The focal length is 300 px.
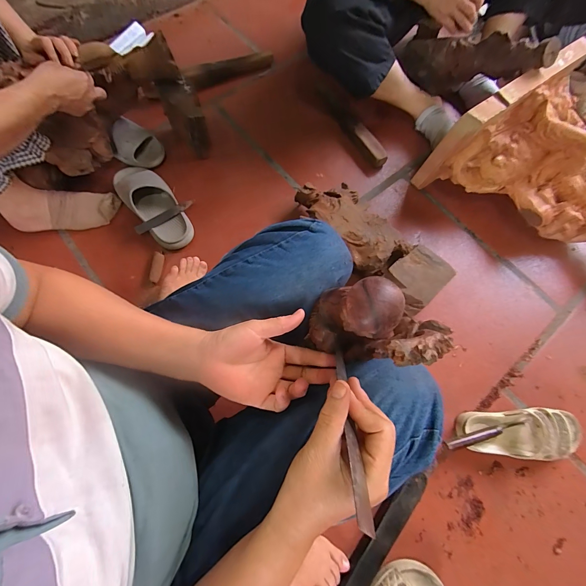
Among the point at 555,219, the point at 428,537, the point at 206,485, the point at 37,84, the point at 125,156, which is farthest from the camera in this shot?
the point at 125,156

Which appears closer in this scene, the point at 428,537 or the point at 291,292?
the point at 291,292

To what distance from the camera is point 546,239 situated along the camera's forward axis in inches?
29.31

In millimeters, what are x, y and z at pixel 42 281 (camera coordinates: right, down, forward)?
(-254, -11, 307)

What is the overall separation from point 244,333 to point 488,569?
60.9 cm

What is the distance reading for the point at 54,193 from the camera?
0.657 m

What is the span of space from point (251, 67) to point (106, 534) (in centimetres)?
107.3

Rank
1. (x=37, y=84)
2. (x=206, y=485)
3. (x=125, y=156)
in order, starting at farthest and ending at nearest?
1. (x=125, y=156)
2. (x=37, y=84)
3. (x=206, y=485)

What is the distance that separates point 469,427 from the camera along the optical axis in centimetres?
56.7

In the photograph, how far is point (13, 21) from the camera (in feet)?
1.919

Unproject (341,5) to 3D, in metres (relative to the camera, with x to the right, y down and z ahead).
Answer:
(0.092, -0.545, 0.574)

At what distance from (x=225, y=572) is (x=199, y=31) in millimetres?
1320

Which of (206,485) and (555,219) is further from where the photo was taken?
(555,219)

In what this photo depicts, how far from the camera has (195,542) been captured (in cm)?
30.2

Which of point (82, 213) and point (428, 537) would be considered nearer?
point (428, 537)

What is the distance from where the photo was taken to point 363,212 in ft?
2.169

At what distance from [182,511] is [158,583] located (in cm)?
5.3

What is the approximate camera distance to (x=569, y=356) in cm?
65.5

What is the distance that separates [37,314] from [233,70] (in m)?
0.887

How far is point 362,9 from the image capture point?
607 millimetres

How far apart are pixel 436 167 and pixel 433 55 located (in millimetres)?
328

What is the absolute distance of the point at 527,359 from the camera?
64.8 centimetres

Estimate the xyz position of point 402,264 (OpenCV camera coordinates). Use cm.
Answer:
(22.3, -5.9, 61.7)
